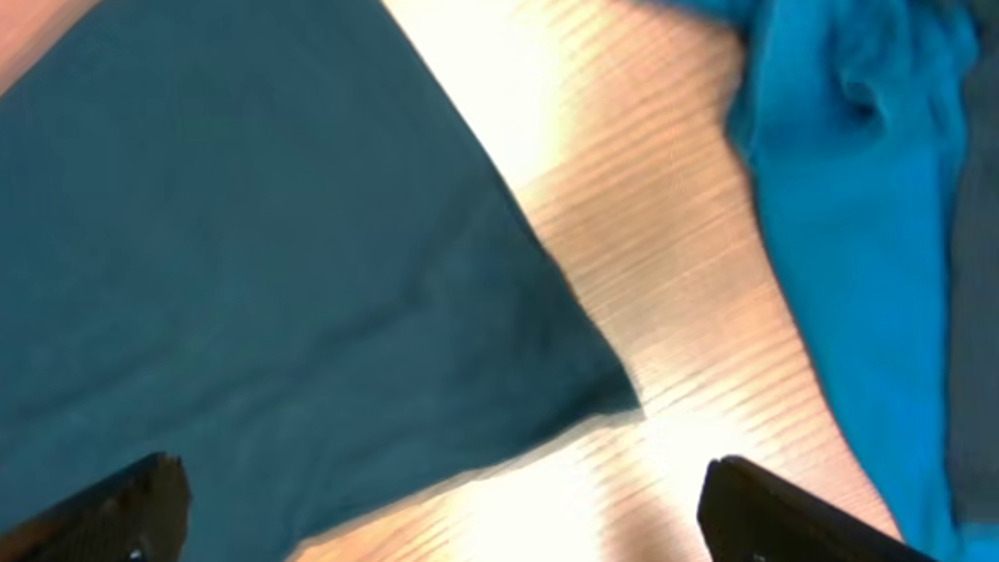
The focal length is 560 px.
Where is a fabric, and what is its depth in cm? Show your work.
Location: (232, 281)
Edge pixels: (60, 40), (295, 545)
Span in pixels = sqrt((295 - 60)**2 + (545 - 40)**2) = 557 px
Real span ~ 39.1 cm
Distance = focal length * real span / span in pixels = 560 * 39.1 / 557 = 39.3 cm
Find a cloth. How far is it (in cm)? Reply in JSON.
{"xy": [845, 119], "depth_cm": 30.6}
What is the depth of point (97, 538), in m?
0.071
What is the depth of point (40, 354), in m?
0.419
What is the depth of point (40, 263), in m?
0.403
